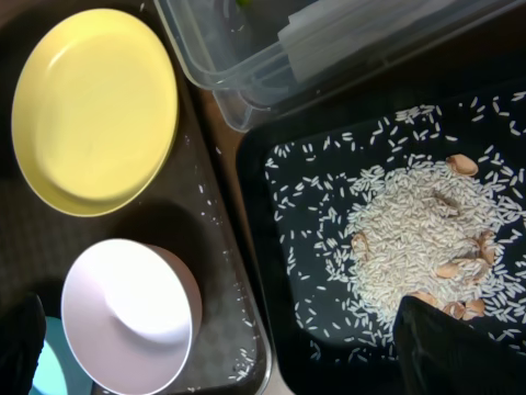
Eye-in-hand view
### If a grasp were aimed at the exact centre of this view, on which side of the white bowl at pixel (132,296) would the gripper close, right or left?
Right

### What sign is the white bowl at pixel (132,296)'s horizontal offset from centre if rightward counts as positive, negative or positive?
Negative

